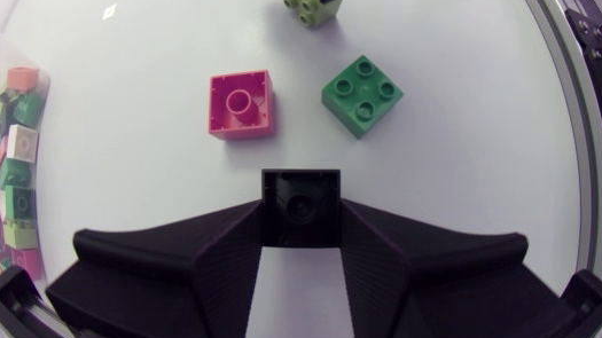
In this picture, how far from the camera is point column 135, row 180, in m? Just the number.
0.147

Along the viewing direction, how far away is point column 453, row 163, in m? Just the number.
0.139

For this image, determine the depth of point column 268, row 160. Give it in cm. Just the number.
14.4

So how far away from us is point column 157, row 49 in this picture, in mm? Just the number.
156

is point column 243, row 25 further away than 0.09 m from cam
Yes

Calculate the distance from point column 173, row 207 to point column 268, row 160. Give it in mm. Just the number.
66

